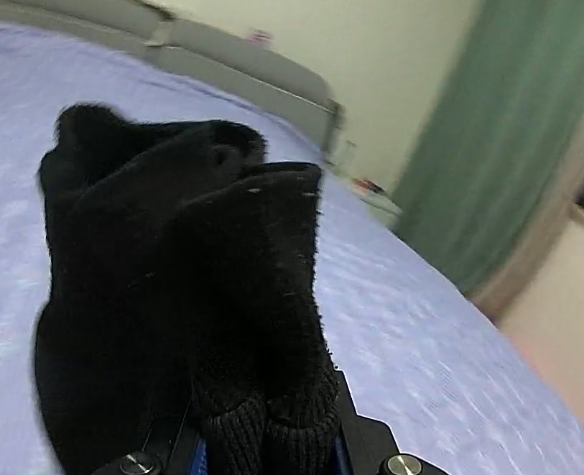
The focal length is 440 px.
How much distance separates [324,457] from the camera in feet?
0.282

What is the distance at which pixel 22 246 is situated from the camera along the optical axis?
406 millimetres

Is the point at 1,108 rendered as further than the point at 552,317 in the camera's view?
No

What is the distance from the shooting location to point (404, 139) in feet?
8.266

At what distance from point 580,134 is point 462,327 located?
1.195 metres

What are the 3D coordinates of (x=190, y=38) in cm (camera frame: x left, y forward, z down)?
(44.2, 180.6, -90.1)

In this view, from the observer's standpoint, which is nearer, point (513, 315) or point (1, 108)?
point (1, 108)

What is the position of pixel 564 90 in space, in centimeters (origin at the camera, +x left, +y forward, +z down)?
(-118.3, 158.1, -66.0)

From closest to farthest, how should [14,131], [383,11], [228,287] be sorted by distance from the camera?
[228,287] < [14,131] < [383,11]

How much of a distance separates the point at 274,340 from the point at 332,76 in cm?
235.8

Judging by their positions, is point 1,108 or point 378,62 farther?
point 378,62

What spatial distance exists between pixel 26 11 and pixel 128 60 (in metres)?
0.562

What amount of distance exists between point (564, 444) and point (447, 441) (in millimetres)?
301

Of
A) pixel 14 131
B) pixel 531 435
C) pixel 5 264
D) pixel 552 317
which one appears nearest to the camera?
pixel 5 264

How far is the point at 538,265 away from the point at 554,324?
27.1 cm

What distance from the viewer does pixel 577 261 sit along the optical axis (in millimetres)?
1482

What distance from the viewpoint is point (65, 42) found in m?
1.347

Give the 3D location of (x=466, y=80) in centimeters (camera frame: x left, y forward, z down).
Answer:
(-95.9, 218.7, -87.4)

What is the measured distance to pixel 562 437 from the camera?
570 millimetres

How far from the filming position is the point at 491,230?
5.802 feet

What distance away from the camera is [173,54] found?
174.1cm

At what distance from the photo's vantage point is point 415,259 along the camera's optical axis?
1.162 meters

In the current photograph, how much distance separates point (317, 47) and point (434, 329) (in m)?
1.855
